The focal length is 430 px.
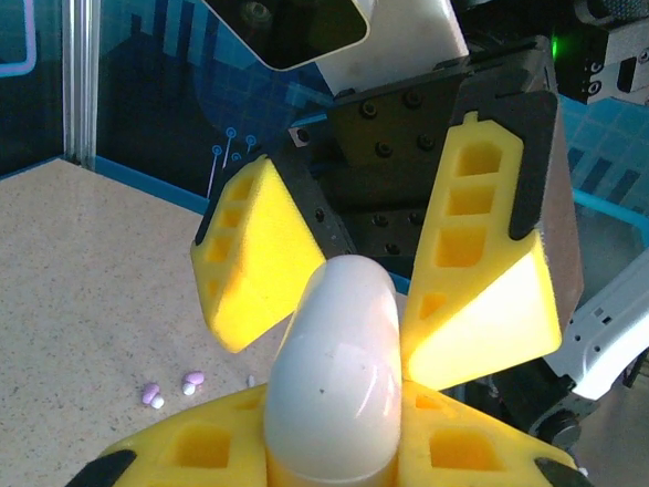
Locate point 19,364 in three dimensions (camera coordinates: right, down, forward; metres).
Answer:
(-0.294, 0.117, 0.410)

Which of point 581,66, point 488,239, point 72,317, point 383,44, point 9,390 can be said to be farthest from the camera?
point 72,317

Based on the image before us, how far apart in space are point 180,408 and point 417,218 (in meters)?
0.358

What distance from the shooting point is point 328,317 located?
72 millimetres

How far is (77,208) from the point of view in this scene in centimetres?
64.4

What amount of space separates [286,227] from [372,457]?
0.103m

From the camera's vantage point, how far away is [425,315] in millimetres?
90

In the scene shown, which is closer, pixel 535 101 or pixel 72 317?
pixel 535 101

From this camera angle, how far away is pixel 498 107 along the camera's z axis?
10.5 cm

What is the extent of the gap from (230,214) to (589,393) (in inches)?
15.32

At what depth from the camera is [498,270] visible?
0.084 metres

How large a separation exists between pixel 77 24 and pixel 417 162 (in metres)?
0.744

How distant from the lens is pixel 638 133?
0.591 m

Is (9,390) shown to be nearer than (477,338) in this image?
No

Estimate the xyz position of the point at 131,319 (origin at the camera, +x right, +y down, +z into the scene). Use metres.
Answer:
(-0.224, 0.088, 0.497)

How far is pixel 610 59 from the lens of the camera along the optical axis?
0.179m

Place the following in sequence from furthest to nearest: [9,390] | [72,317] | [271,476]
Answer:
[72,317] > [9,390] > [271,476]

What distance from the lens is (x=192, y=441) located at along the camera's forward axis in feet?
0.224

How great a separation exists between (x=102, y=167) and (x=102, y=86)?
0.480 feet

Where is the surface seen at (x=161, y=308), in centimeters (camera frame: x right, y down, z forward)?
(-19.9, 8.0, 52.7)

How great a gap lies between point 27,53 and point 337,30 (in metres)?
0.712

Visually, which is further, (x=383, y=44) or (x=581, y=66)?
(x=581, y=66)

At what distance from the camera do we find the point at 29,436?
35.9 cm
